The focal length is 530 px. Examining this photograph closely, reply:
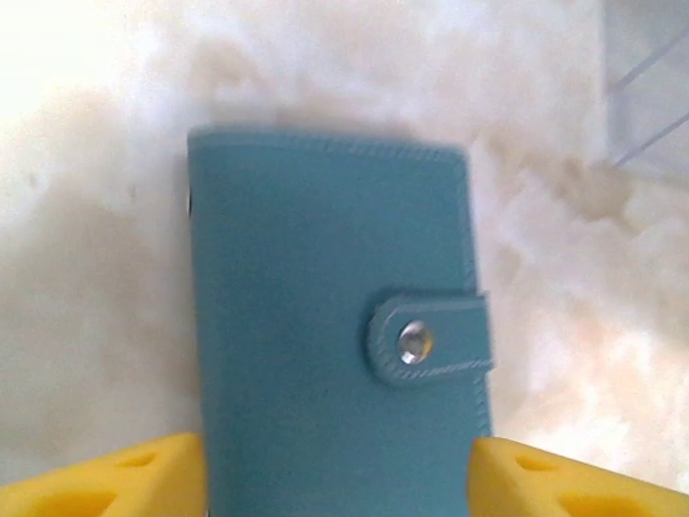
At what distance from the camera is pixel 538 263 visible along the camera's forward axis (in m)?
0.18

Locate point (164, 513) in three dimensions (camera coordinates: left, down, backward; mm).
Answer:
(26, 37, -74)

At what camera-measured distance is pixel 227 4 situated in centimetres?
14.1

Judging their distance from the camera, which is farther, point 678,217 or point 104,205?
point 678,217

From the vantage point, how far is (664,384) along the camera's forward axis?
8.19 inches

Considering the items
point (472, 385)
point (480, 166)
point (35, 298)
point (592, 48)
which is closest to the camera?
point (35, 298)

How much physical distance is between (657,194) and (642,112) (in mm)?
34

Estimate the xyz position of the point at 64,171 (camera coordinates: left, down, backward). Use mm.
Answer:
(64, -20, -118)

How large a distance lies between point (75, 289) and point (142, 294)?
0.01 metres

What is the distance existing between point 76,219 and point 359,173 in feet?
0.22

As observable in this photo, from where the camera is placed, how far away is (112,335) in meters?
0.12

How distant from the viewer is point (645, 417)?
20.1 cm

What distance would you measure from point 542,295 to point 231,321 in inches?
4.58

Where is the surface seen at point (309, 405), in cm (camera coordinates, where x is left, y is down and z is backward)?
(0.8, 3.3, -11.7)

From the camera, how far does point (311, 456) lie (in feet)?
0.38

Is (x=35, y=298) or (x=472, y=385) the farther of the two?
(x=472, y=385)

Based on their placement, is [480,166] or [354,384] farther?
[480,166]

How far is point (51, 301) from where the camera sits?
0.372ft

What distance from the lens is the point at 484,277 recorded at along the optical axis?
17.1 centimetres

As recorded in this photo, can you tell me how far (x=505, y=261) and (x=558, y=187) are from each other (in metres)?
0.04

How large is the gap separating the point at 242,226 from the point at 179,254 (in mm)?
21

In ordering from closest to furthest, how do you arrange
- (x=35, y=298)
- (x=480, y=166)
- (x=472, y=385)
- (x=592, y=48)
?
(x=35, y=298)
(x=472, y=385)
(x=480, y=166)
(x=592, y=48)

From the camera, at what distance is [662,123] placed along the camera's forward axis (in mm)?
226
